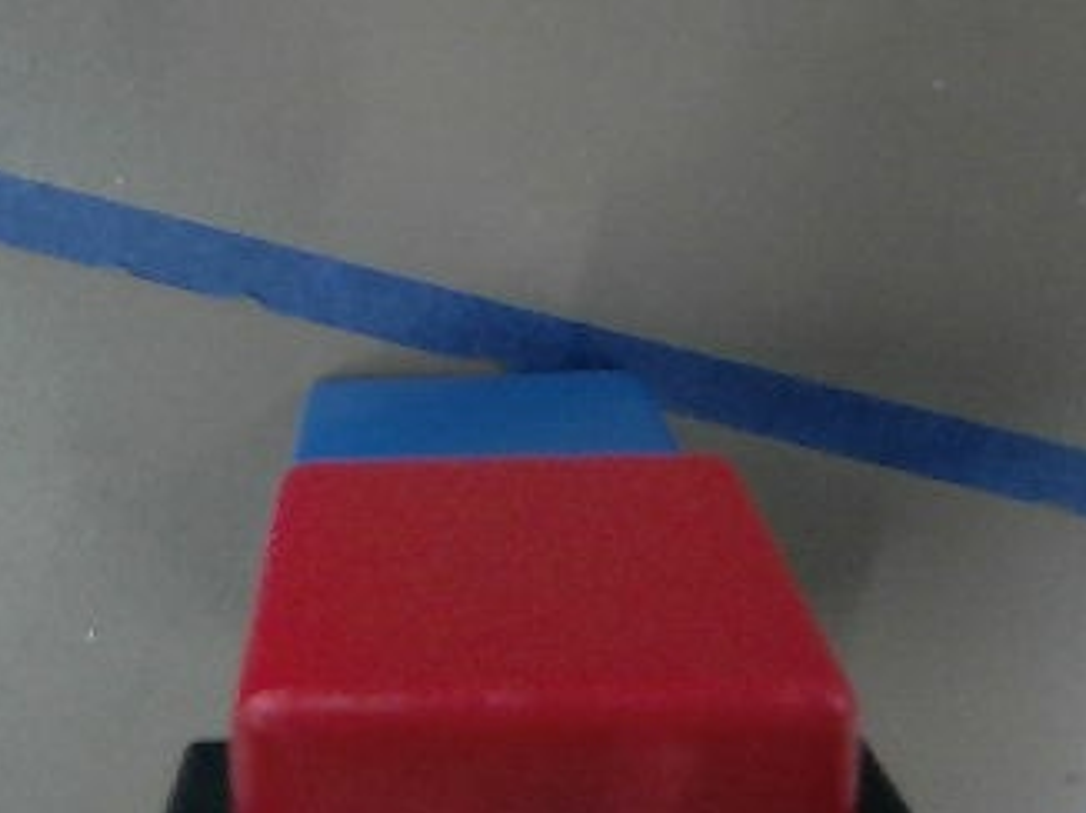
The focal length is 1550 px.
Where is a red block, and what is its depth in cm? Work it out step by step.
Location: (544, 748)
Endpoints: (234, 759), (854, 759)
Size in the image = 854 − 234 = 620 px
Real size ≈ 5.2 cm
Depth = focal length × real size / size in the image = 1550 × 5.2 / 620 = 13.0 cm
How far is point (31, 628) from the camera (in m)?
0.231
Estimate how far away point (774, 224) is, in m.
0.219
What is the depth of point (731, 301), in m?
0.221
